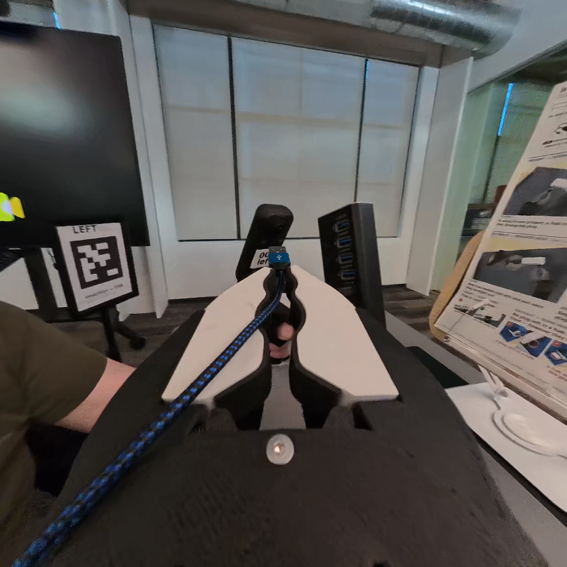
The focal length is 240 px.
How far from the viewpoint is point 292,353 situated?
7.8 centimetres

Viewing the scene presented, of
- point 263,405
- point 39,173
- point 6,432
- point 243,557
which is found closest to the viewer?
point 243,557

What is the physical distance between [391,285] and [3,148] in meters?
3.960

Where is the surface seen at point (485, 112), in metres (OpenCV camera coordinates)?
(2.309, -1.956, 2.714)

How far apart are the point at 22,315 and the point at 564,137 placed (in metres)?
0.817

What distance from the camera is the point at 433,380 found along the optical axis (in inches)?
2.69

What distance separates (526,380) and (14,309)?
0.701 meters

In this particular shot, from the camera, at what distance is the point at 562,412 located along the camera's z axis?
0.926 feet

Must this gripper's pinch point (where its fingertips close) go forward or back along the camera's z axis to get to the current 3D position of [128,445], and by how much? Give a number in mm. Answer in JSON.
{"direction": "back", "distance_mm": 90}

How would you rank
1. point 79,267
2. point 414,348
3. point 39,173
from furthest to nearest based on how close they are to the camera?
point 39,173 → point 79,267 → point 414,348

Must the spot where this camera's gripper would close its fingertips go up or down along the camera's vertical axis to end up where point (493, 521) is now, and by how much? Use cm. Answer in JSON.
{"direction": "down", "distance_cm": 5.1}

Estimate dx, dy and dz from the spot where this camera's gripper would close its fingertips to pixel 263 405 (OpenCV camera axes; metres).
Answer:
(-0.037, 0.247, 0.320)

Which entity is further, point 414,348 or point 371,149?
point 371,149

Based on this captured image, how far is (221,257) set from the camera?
9.502 feet

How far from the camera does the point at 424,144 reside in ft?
10.089

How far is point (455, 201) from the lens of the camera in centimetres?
306.7

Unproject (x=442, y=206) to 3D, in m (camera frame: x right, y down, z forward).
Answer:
(1.953, -0.943, 2.927)

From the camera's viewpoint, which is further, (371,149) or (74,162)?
(371,149)

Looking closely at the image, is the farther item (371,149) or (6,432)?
(371,149)

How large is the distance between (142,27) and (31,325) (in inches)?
125.78

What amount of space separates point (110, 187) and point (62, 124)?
1.040 ft

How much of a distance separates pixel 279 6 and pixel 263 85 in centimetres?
71.0

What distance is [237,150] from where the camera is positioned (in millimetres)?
2699

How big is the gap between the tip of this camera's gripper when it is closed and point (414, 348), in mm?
659

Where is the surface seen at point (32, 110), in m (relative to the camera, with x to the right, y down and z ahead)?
(-1.158, -0.795, 1.095)

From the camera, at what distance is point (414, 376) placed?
2.73 inches

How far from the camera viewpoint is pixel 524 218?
38.4 cm
